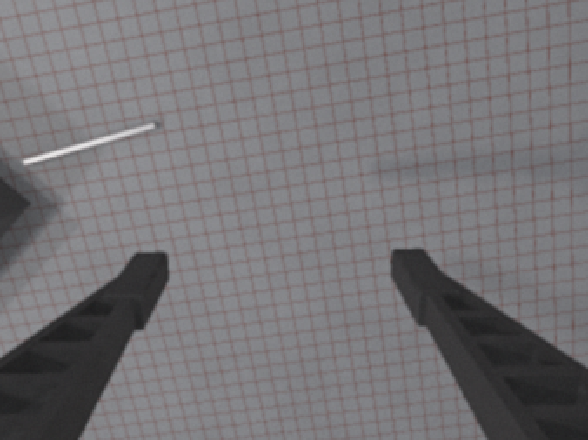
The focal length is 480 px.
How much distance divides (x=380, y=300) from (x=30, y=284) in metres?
0.211

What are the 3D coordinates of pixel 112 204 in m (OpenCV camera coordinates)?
(-0.104, -0.009, 0.271)

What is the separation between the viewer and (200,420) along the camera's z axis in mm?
320

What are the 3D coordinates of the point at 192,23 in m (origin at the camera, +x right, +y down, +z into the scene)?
(-0.053, -0.101, 0.238)

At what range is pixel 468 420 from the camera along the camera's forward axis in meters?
0.318

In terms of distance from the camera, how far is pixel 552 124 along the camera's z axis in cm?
25.4

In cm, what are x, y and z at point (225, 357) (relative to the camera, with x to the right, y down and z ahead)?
(-4.3, 8.5, 30.4)

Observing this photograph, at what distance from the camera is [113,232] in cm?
27.7

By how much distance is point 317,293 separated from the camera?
28.9cm

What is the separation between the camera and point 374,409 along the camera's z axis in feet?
1.037

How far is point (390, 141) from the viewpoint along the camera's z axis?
25.8cm

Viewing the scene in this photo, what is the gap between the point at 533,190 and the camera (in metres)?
0.266

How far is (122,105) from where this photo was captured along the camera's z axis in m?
0.252
